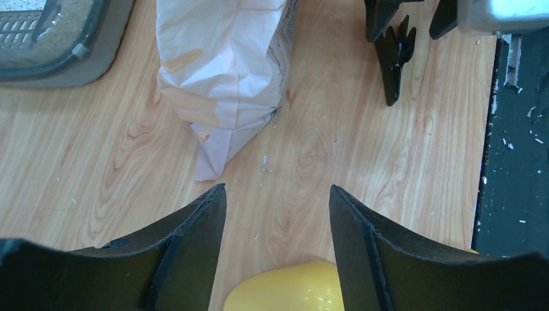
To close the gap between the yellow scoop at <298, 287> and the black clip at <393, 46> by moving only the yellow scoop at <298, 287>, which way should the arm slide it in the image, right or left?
right
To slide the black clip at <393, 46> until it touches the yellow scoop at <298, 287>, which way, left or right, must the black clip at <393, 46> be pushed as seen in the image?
left
